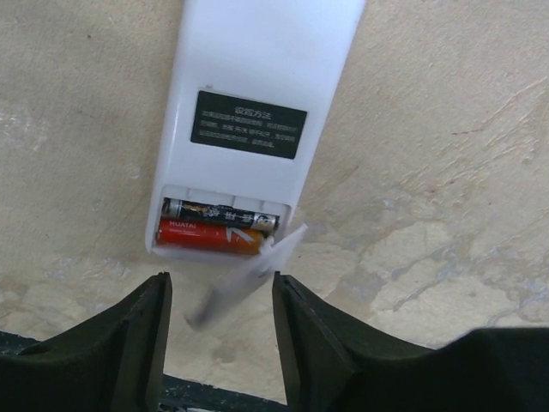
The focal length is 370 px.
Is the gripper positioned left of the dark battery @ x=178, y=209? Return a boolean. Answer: False
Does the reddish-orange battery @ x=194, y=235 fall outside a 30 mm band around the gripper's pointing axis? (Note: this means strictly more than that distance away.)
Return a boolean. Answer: False
